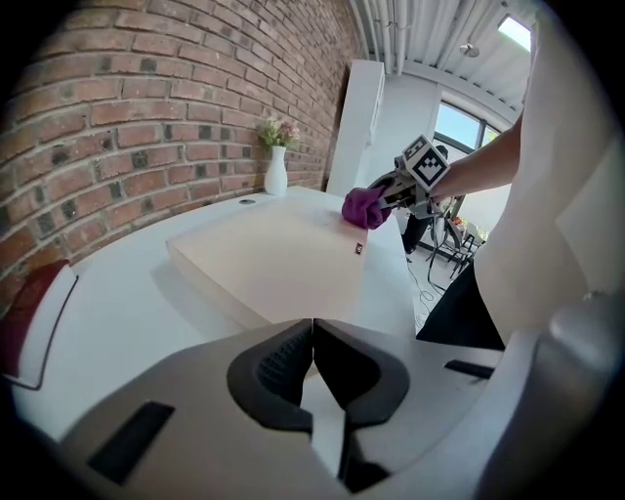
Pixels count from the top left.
The z-distance from the camera to the spot at 368,255 is 13 inches.
The spot at 362,235 sits 11 inches from the camera.
The spot at 333,270 is at a depth of 6 inches.
Comparing the spot at 211,245 and the spot at 440,271, the more distant object is the spot at 440,271.
The photo places the spot at 177,232 at a depth of 11 inches.
The vector from the spot at 211,245 to the spot at 333,270 has a length of 6 inches.
In the real scene, the spot at 177,232 and the spot at 368,255 are separated by 18 inches, point to point.
